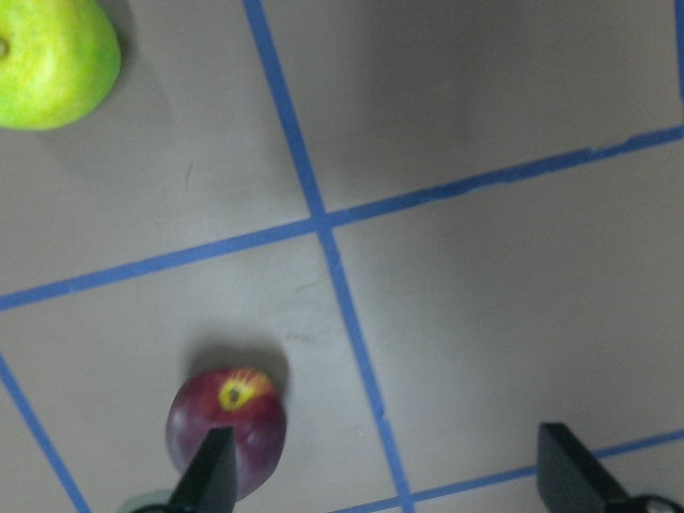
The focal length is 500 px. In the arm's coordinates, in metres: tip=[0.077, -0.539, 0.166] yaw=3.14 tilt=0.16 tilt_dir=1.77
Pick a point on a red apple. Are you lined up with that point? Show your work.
Red apple: pixel (238, 398)
Where the gripper would land: (356, 273)
Error right in the image ≈ -0.076 m
Error up in the image ≈ -0.065 m
Image right, in the arm's axes = (cos(yaw), sin(yaw)) = (cos(3.14), sin(3.14)) = (-1.000, 0.002)
Image up, in the arm's axes = (-sin(yaw), cos(yaw)) = (-0.002, -1.000)
Move = error right × image right + error up × image up = -0.076 × (-1.000, 0.002) + (-0.065) × (-0.002, -1.000) = (0.076, 0.065) m
Target = tip + move = (0.077, -0.539) + (0.076, 0.065) = (0.153, -0.474) m
Length of the move = √(0.076² + 0.065²) = 0.100 m
Lined up (within 0.02 m)? 0.100 ≥ 0.02, so no
